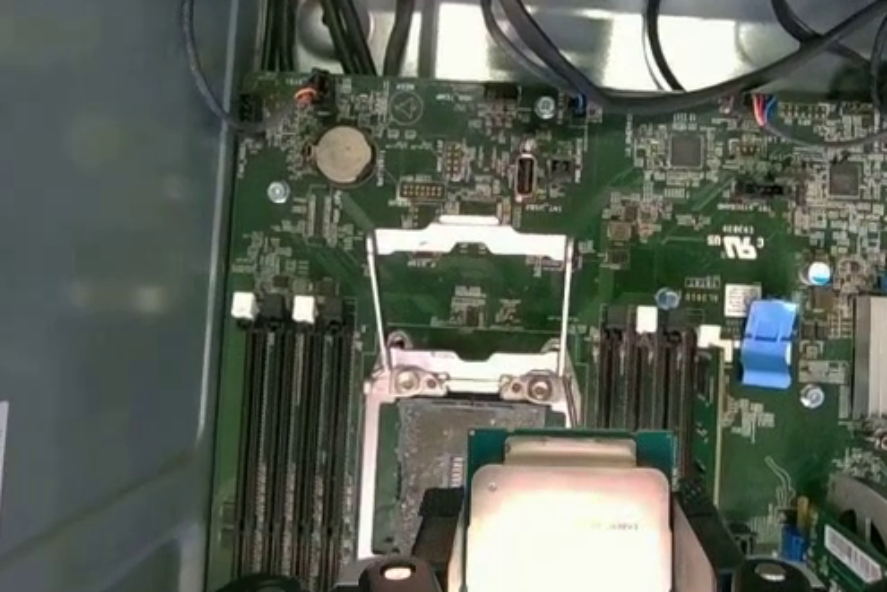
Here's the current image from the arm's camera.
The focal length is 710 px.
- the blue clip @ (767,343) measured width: 1.7 cm
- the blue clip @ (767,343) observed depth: 25.0 cm
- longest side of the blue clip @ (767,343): 3.0 cm
